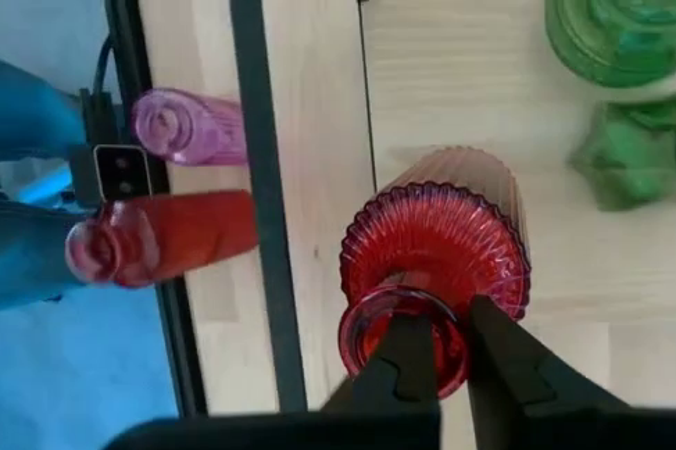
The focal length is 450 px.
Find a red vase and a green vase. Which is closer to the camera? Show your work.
Red vase: pixel (435, 240), depth ≈ 12.2 cm
Green vase: pixel (623, 40), depth ≈ 16.8 cm
Compare the depths: 12.2 < 16.8
Closer: red vase
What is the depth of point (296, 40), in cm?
31.9
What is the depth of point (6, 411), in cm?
170.4
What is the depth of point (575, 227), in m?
0.255
